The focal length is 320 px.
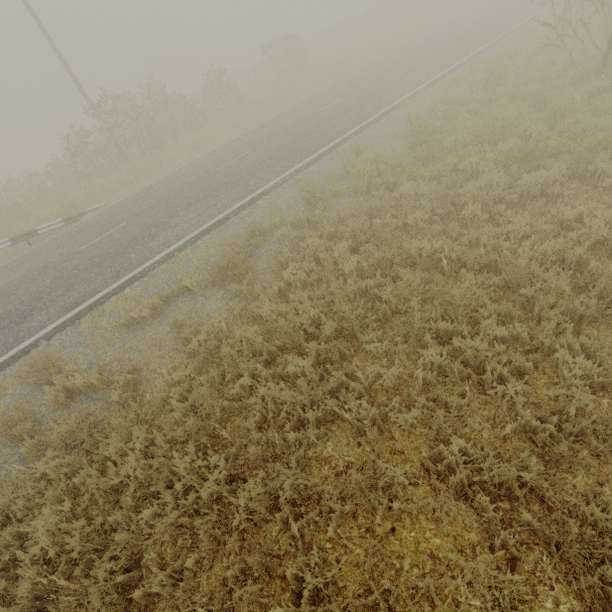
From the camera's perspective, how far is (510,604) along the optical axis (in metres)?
2.79

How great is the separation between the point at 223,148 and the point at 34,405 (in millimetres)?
13280

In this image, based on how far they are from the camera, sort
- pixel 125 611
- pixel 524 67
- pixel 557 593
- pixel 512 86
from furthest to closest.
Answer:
pixel 524 67 > pixel 512 86 > pixel 125 611 > pixel 557 593

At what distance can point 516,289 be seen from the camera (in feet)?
17.0

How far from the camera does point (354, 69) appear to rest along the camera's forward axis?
21520 millimetres

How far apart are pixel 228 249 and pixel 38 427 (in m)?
4.87

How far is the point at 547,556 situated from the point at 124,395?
6.02m

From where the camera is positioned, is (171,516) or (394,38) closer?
(171,516)

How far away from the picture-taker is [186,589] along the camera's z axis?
137 inches

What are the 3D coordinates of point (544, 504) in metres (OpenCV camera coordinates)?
(2.41, 2.01, 3.22)

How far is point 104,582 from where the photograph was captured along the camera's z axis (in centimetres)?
328

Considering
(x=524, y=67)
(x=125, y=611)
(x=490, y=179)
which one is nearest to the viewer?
(x=125, y=611)

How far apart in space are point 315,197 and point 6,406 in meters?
8.36

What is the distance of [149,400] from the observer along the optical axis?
5578mm

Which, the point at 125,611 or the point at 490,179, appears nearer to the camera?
the point at 125,611

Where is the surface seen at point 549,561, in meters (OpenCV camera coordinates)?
(2.23, 2.35, 2.92)

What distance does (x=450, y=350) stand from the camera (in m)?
4.74

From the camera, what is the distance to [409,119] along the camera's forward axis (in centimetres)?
1108

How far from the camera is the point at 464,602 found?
287 cm

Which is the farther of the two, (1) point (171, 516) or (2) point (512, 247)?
(2) point (512, 247)

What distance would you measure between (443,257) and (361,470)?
401 cm

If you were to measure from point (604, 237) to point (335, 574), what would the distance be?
21.4ft

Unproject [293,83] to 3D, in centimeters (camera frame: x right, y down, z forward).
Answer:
(-89, -1529, 2205)
